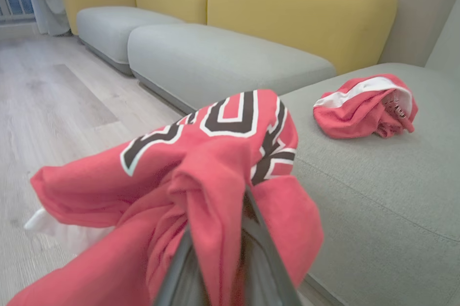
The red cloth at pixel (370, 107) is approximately 0.111 m in width.
